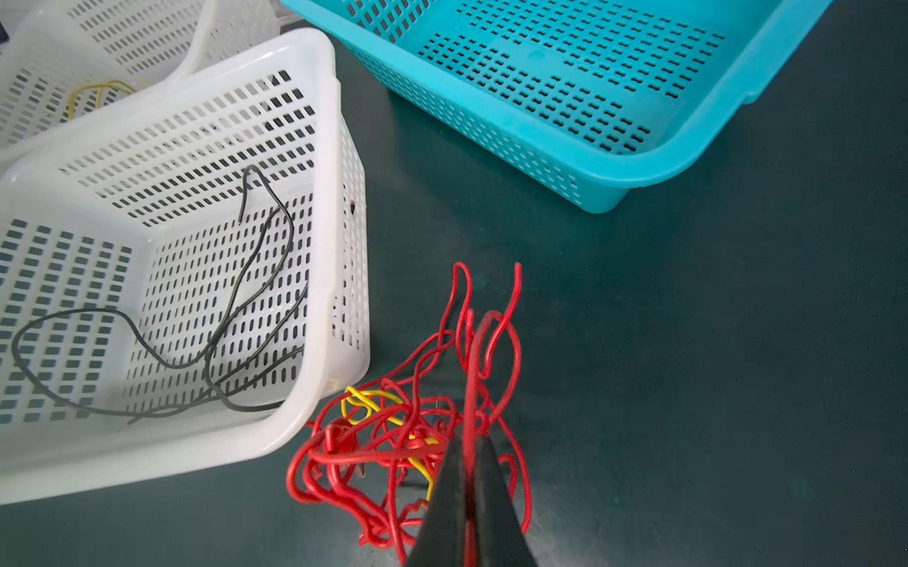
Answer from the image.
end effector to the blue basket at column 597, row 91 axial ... 0.257 meters
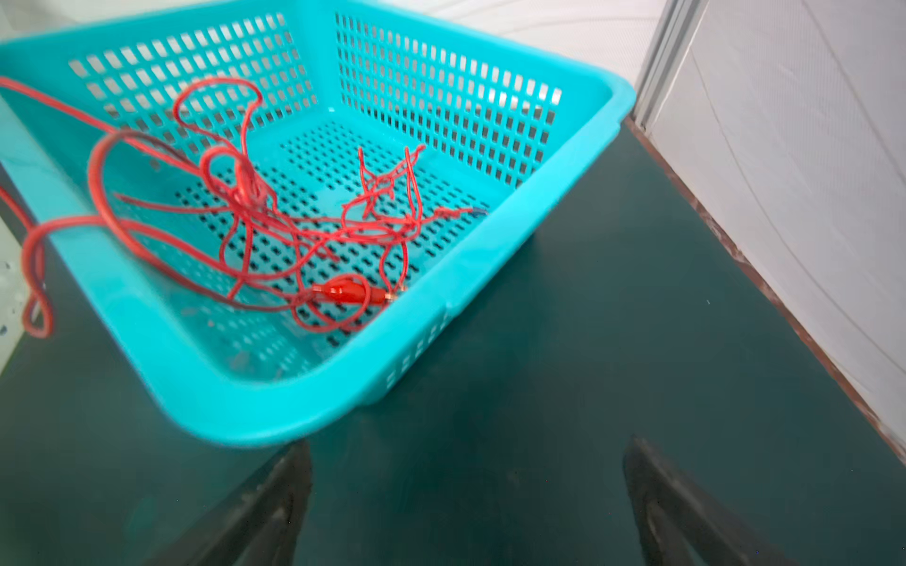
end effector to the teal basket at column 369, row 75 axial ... 0.320 meters
